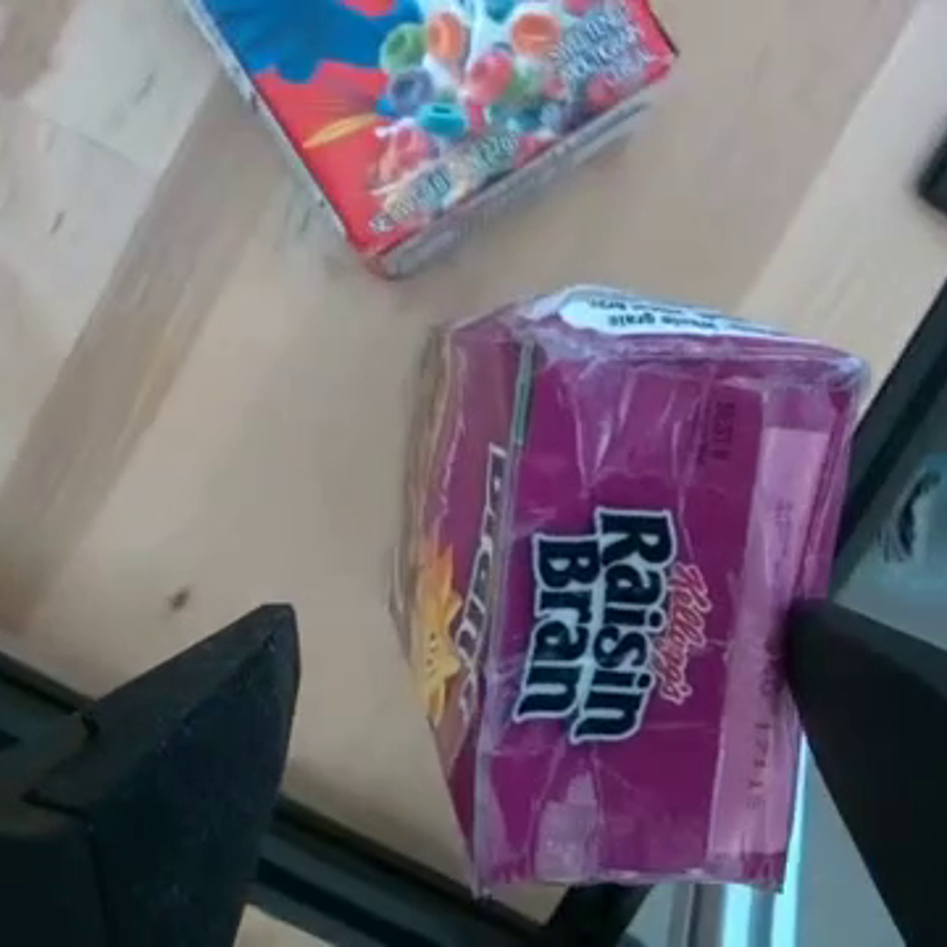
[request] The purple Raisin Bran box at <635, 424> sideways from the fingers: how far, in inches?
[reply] It comes to 0.4 in right.
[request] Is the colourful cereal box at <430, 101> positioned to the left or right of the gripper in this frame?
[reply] Confirmed: left.
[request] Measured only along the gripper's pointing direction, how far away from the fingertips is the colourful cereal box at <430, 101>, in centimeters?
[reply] 8.4 cm or so.
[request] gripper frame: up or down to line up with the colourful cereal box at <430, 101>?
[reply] Go up.
